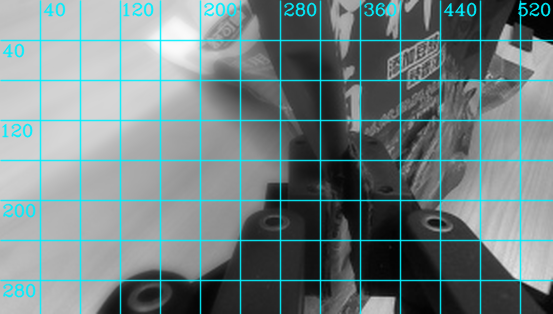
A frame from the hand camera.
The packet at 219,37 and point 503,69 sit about 19 cm from each other.
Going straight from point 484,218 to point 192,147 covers 18 cm.
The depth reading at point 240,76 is 24 cm.
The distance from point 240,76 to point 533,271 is 21 cm.
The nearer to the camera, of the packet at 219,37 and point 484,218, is point 484,218.
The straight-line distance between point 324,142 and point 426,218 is 3 cm.
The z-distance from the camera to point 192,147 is 22 cm.
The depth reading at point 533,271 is 20 cm.
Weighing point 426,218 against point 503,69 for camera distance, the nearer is point 426,218.
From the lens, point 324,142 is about 9 cm away.
